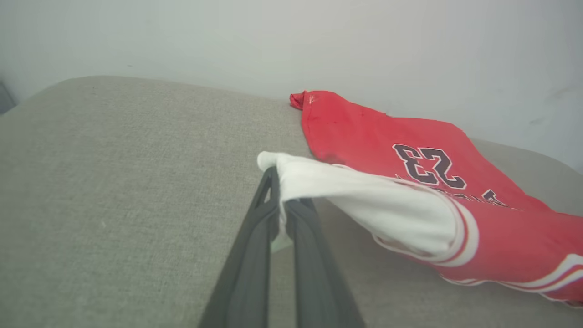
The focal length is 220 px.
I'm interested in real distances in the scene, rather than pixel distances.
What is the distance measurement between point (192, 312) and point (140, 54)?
542 millimetres

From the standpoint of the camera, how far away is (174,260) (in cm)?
16.4

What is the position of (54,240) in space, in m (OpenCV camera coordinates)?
(-0.175, 0.063, 0.157)

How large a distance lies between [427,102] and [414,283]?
1.728 ft

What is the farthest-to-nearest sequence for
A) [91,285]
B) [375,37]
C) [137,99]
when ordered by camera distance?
[375,37] → [137,99] → [91,285]

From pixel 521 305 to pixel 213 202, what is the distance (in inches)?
12.10

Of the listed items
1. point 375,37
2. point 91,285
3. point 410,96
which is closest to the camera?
point 91,285

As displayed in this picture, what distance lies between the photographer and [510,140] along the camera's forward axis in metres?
0.663

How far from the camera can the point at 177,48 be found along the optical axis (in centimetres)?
47.7

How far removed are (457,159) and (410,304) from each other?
25.9 centimetres

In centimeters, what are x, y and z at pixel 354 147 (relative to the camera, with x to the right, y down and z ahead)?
(8.9, -1.3, 30.4)

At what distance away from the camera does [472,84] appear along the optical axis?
21.37 inches

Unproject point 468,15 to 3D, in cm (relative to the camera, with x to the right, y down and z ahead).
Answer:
(37.5, -29.6, 44.0)

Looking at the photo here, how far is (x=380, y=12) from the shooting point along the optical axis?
436 millimetres

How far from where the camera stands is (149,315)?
0.139 meters

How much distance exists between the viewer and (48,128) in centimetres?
23.8

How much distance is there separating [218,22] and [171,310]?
486 mm

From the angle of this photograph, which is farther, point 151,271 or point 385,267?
point 385,267

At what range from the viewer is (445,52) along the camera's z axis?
48.9 cm

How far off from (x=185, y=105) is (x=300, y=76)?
11.69 inches

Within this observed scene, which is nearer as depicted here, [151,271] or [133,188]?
[151,271]

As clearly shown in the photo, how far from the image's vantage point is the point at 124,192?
19.5cm

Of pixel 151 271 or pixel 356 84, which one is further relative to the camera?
pixel 356 84
